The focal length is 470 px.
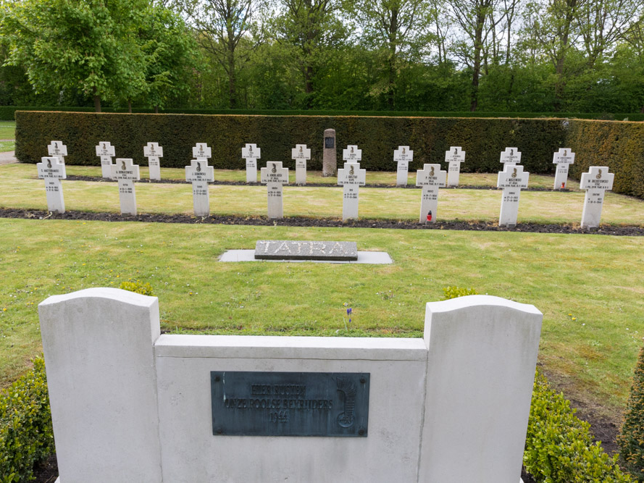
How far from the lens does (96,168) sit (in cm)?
1989

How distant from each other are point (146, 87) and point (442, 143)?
16852mm

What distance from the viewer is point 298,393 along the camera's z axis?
9.32ft

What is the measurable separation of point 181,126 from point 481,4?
958 inches

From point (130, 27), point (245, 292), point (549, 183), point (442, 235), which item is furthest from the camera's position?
point (130, 27)

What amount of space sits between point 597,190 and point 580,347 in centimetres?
683

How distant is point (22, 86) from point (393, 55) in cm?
3309

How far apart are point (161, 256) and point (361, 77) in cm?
3202

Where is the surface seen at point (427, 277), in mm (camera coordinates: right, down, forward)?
(1622, 560, 7303)

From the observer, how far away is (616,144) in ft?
54.0

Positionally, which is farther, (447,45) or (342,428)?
(447,45)

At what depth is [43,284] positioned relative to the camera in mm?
6767

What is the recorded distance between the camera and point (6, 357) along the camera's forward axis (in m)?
4.87

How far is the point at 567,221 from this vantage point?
11.5m

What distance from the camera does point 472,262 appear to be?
8.16 m

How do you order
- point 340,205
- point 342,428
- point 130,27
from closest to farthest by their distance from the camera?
point 342,428 < point 340,205 < point 130,27

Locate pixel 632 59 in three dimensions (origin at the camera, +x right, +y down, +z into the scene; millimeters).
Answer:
(22925, -13407, 34702)

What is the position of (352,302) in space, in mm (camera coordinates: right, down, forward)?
(402, 803, 6253)

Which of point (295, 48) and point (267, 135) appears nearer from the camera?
point (267, 135)

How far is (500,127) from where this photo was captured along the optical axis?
20.3 metres

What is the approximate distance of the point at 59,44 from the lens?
21.6 meters

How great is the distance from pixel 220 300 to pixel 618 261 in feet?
23.0

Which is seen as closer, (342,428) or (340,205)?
(342,428)
